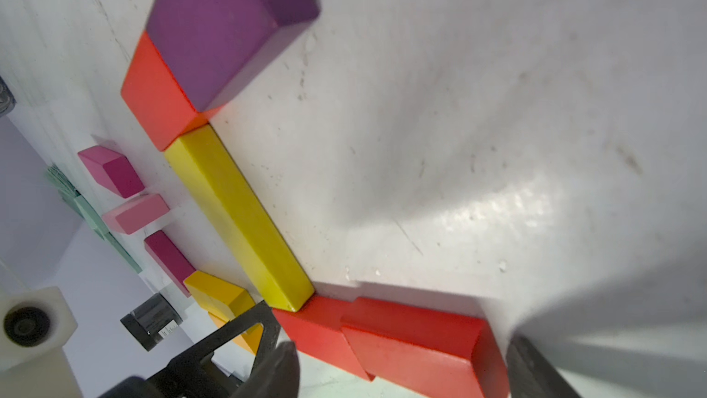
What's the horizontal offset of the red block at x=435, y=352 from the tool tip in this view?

right: 1.0 cm

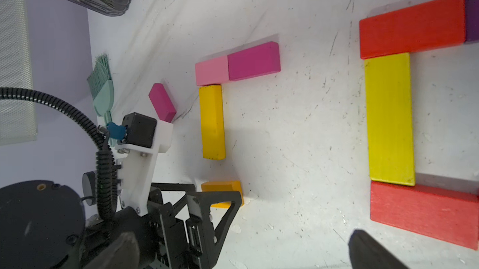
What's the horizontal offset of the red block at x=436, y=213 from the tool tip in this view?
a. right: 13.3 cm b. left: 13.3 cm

a

